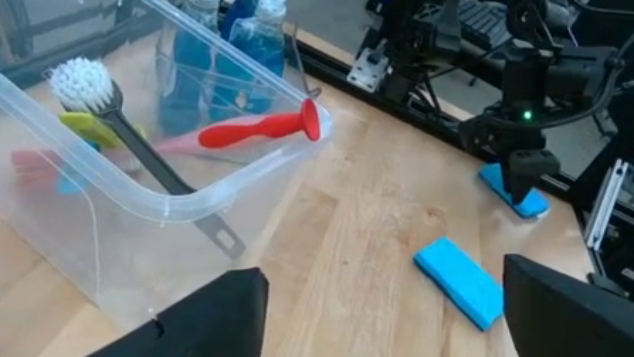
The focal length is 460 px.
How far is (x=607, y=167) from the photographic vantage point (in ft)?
2.372

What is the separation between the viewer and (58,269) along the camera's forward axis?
34.7cm

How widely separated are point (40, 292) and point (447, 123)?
632mm

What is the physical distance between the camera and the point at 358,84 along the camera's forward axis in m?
0.770

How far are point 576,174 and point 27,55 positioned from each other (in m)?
0.813

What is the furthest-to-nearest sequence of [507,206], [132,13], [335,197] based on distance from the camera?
[507,206] → [335,197] → [132,13]

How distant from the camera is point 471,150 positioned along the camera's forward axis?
2.483 feet

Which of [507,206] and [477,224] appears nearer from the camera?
[477,224]

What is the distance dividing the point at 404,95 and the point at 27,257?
589mm

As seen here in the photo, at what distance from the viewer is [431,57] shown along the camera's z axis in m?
0.695

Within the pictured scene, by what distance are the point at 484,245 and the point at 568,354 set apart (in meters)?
0.526

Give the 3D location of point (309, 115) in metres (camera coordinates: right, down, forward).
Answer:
(-0.004, -0.043, 0.316)

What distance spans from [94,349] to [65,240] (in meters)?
0.076

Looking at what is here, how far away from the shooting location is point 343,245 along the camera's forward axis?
18.85 inches

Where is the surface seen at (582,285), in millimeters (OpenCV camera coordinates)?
(50, 20, 84)

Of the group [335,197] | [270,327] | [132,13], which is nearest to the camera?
[270,327]

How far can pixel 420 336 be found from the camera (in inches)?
16.47

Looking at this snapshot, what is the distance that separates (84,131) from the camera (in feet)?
1.027

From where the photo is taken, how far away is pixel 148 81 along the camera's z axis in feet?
1.489

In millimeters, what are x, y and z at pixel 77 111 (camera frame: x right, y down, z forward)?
(-163, -46, 319)

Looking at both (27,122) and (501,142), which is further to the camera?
(501,142)

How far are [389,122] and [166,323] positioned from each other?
2.278 feet

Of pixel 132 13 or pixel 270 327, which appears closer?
pixel 270 327
